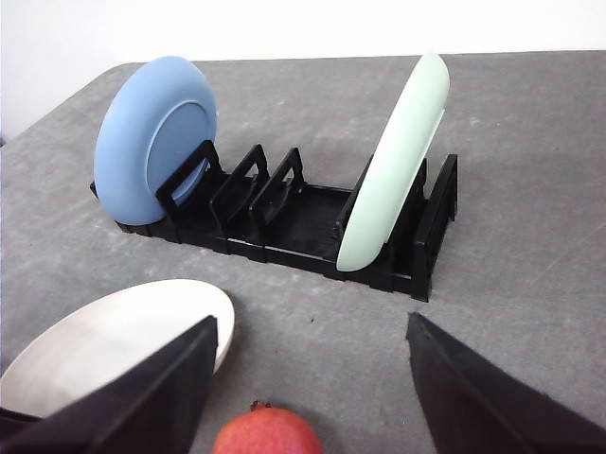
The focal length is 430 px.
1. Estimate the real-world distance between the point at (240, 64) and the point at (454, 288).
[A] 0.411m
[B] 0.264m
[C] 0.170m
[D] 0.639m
D
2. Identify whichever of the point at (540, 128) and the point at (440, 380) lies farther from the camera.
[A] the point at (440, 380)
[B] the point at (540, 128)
B
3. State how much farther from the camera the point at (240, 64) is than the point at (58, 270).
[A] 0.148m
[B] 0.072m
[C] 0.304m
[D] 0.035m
C
